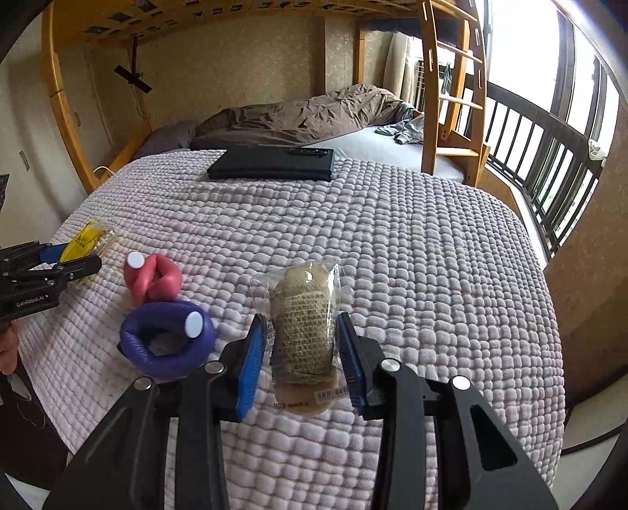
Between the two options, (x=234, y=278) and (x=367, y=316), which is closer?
(x=367, y=316)

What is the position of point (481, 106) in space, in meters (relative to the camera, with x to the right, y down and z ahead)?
(0.917, -0.808, 0.784)

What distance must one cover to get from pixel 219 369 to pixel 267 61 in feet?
8.03

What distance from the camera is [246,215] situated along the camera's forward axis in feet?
0.76

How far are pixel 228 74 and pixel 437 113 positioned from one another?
72.72 inches

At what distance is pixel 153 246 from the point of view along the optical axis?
0.689 ft

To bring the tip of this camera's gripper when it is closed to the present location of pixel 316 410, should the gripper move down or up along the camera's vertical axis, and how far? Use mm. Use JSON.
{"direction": "down", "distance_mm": 31}

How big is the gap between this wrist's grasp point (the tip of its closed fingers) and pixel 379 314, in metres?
0.06

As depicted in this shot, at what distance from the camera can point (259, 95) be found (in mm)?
1868

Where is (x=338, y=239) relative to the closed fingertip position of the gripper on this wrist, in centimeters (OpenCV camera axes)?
(2.9, -5.8, 7.7)

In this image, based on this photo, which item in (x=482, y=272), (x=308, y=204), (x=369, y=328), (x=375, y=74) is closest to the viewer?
(x=369, y=328)

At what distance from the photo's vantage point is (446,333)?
14.3 cm

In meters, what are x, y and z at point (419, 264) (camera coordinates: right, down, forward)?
(0.096, 0.001, 0.184)

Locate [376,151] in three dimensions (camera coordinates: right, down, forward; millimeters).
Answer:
(415, -639, 1230)

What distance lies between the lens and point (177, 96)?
159.9cm

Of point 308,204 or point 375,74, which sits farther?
point 375,74

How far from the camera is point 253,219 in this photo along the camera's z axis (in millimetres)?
227

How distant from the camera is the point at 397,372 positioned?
69mm

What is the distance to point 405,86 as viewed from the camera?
5.534 feet

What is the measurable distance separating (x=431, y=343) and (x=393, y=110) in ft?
6.16

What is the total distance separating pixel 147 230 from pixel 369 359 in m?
0.26

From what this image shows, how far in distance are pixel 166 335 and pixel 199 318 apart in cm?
4.7

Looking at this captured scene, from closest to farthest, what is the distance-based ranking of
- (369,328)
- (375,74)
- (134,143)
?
(369,328)
(134,143)
(375,74)

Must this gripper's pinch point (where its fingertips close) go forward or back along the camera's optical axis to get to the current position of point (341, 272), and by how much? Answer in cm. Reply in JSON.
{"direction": "forward", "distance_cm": 5.4}

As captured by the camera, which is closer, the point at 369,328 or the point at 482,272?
the point at 369,328

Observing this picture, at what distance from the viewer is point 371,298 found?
0.547 ft

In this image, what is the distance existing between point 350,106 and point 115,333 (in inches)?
76.51
